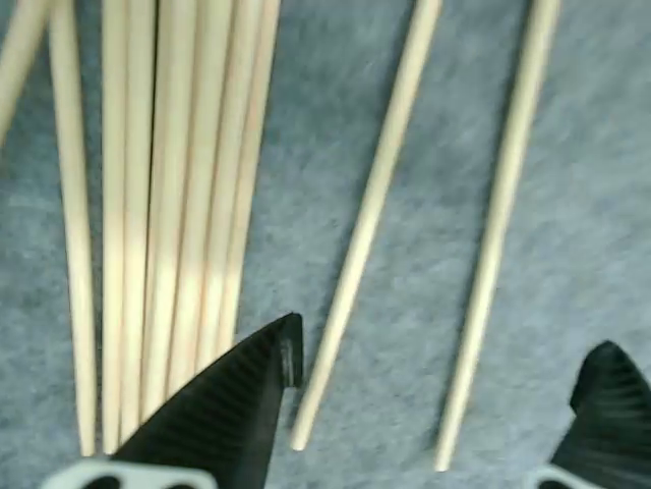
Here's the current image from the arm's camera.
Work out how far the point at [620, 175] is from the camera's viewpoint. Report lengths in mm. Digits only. 150
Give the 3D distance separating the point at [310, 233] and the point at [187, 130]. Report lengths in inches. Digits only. 1.9
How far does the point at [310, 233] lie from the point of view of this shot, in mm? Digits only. 148
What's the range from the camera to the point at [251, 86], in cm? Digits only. 12.7
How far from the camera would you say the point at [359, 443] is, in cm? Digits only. 17.8
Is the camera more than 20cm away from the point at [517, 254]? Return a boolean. False
